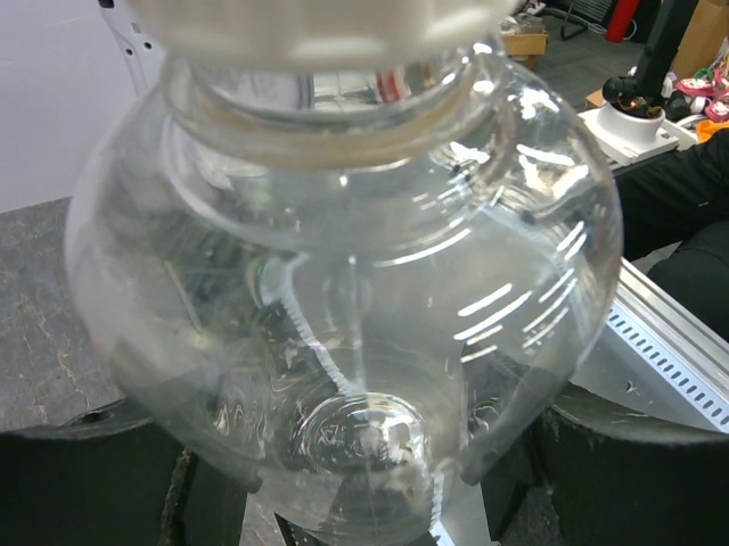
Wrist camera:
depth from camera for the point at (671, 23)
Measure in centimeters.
69.7
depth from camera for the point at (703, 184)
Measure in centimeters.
78.6
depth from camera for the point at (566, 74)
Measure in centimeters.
271.7
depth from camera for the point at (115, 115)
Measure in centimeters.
69.1
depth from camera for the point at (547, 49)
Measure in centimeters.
297.0
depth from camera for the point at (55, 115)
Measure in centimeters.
64.7
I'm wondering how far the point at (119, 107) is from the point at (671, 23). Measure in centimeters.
87.6
